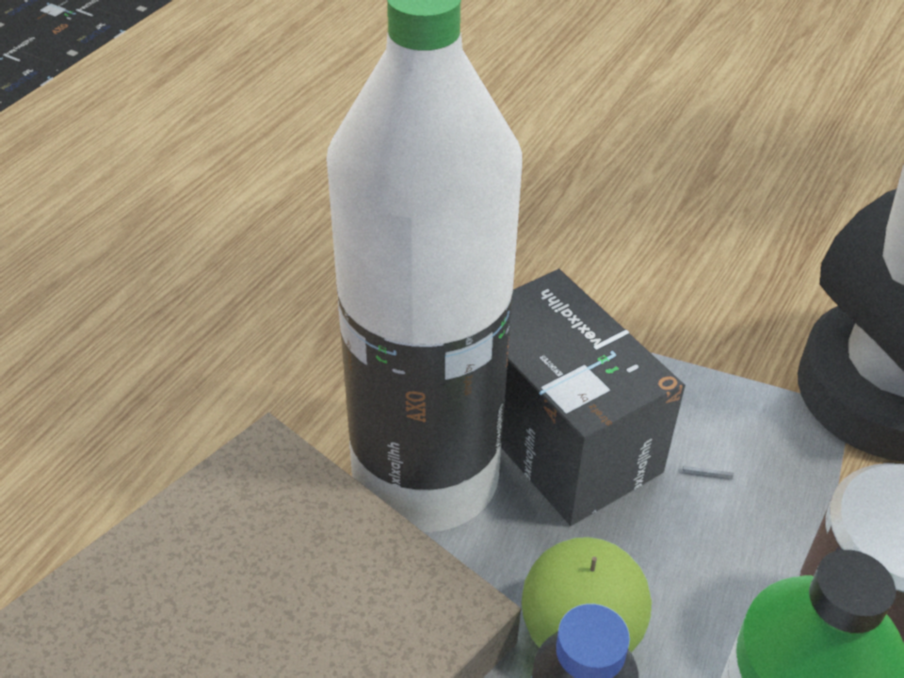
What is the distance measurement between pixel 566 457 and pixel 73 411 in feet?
1.025

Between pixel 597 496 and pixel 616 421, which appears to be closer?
pixel 616 421

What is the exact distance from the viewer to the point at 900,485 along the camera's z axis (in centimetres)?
53.4

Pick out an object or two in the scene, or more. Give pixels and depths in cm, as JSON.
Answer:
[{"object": "bottle", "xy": [425, 270], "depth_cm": 49.8}]

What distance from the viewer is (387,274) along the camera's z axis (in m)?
0.504

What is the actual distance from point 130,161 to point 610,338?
0.442 metres

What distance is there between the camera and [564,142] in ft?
2.978

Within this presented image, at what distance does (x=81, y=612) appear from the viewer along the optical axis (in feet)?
1.847

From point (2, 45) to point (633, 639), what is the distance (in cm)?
252.0

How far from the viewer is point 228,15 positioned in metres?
1.038

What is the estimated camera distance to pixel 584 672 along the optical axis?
0.472m

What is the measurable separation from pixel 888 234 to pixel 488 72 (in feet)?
1.467

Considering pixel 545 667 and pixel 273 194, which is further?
pixel 273 194

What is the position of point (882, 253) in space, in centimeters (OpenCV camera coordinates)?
(24.5, -4.8, 63.7)

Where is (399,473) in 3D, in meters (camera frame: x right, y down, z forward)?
(-0.028, 0.072, 0.606)

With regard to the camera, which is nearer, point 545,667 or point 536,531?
point 545,667

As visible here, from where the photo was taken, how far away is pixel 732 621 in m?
0.606

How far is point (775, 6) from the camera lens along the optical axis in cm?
106.5
